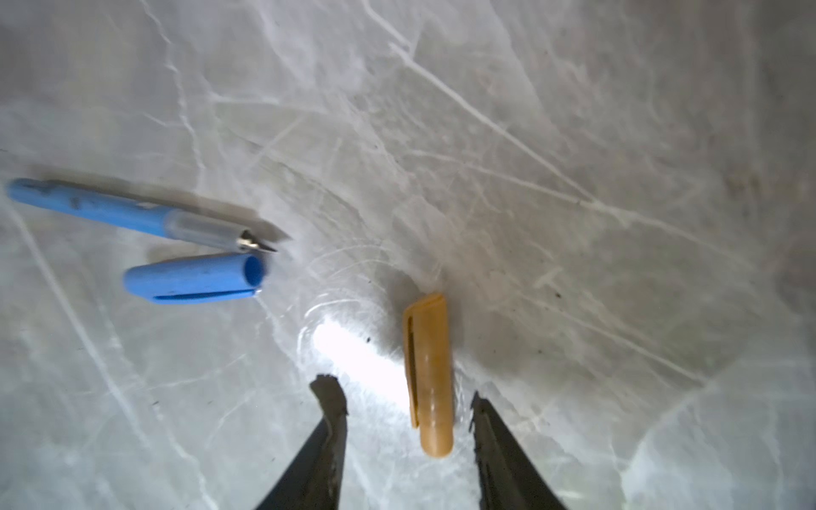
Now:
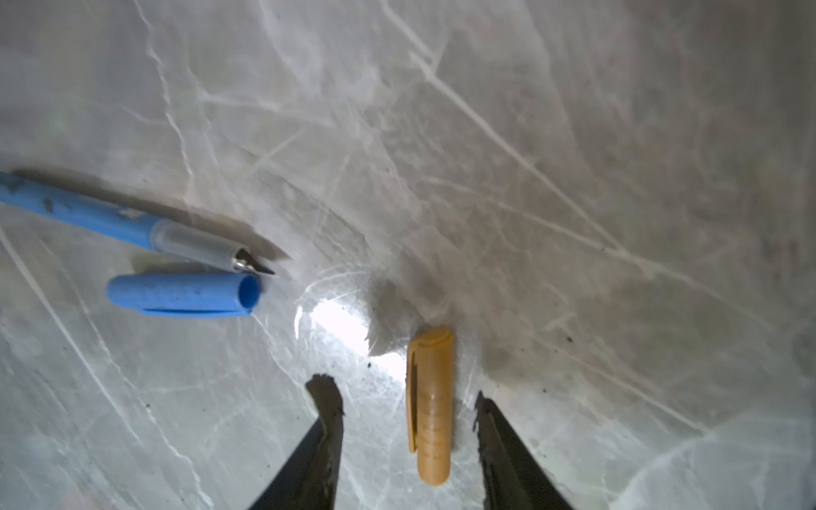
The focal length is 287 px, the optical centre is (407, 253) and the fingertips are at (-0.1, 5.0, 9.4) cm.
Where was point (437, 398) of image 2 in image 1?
[433, 358]
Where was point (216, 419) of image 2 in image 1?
[222, 411]
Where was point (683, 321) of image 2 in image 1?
[665, 268]
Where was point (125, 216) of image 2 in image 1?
[142, 207]
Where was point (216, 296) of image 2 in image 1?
[223, 274]
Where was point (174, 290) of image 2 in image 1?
[184, 273]
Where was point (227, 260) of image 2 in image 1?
[233, 240]
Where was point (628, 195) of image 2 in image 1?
[595, 150]
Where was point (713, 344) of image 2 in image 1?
[698, 287]
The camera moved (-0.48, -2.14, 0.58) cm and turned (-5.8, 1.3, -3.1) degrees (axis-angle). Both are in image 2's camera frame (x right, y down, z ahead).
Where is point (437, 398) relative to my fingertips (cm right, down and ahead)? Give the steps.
Same point in image 1: (433, 358)
Lens distortion: small
Corrected for the turn = (433, 358) rotated by (5.8, -1.3, 3.1) degrees = (421, 327)
Disparity in y = 327 − 398 = -71 px
Pixels from centre = 327 − 253 = 74 px
Depth = (focal length × move down − pixels from centre × move ahead) ÷ disparity = (287 × (-2.14) − 74 × 0.58) ÷ (-71) = (-614.18 − 42.92) ÷ (-71) = -657.1 ÷ (-71) = 9.3 cm
Right of the camera ≈ 1.0 cm
Down from the camera ≈ 4.4 cm
Offset = (right, down, depth) − fingertips = (1.0, 4.4, 9.3) − (-0.1, 5.0, 9.4) = (1.1, -0.6, -0.1) cm
Between the fingers? yes
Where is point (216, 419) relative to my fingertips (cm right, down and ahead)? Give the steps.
Same point in image 1: (222, 411)
Lens distortion: small
Corrected for the turn = (222, 411) rotated by (5.8, -1.3, 3.1) degrees = (214, 367)
Disparity in y = 367 − 419 = -52 px
Pixels from centre = 367 − 253 = 114 px
Depth = (focal length × move down − pixels from centre × move ahead) ÷ disparity = (287 × (-2.14) − 114 × 0.58) ÷ (-52) = (-614.18 − 66.12) ÷ (-52) = -680.3 ÷ (-52) = 13.1 cm
Right of the camera ≈ -8.7 cm
Down from the camera ≈ 7.1 cm
Offset = (right, down, depth) − fingertips = (-8.7, 7.1, 13.1) − (-0.1, 5.0, 9.4) = (-8.6, 2.1, 3.7) cm
Between the fingers? no
